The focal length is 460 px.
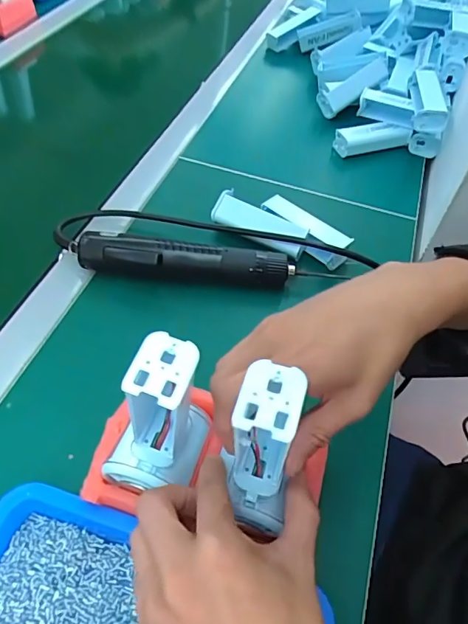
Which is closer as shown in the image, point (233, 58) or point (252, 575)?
point (252, 575)

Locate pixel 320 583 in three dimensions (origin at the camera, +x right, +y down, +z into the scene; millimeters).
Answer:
(52, 165, 276)

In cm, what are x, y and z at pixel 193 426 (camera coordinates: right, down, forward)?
(-2.6, 7.3, 29.1)

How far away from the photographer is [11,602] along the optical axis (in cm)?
27.1

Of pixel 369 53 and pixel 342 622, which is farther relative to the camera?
pixel 369 53

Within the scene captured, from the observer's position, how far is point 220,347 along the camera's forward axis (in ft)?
1.55

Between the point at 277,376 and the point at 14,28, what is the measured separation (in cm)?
95.8

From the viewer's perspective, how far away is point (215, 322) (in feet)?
1.51

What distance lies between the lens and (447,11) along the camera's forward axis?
0.66m

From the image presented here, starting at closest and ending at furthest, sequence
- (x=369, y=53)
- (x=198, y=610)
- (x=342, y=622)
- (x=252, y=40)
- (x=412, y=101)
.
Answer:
(x=198, y=610), (x=342, y=622), (x=412, y=101), (x=369, y=53), (x=252, y=40)

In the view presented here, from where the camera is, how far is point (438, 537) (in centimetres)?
37.3

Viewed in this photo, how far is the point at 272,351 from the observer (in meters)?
0.23

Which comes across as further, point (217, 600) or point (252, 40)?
point (252, 40)

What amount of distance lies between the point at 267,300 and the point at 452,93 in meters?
0.42

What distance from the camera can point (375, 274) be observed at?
0.912ft

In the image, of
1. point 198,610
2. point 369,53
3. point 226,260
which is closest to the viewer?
point 198,610

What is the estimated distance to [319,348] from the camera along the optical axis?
0.754ft

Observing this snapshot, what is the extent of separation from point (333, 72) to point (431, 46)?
0.14 metres

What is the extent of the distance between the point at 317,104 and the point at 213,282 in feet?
1.27

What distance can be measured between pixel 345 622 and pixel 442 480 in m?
0.21

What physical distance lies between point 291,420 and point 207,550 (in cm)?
7.2

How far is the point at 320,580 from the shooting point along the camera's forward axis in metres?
0.28

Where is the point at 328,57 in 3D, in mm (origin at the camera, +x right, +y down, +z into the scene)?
(144, -388, 696)
